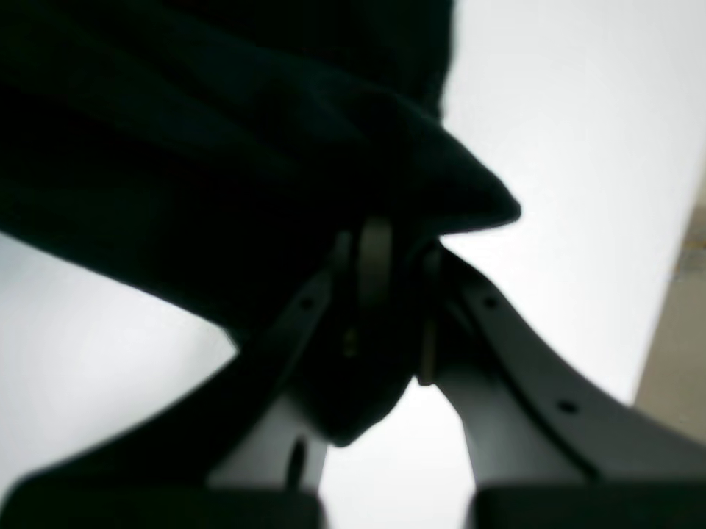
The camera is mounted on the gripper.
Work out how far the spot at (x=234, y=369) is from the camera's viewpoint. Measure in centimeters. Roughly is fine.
That's 7 cm.
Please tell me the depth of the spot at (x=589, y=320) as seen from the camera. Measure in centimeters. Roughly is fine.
About 37 cm.
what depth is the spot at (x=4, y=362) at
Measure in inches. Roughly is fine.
Approximately 9 in.
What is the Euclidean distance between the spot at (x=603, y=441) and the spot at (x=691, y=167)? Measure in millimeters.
They're about 515 mm apart.
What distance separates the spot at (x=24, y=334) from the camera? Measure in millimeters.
That's 222 mm.
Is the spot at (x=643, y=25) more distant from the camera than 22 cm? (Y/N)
Y
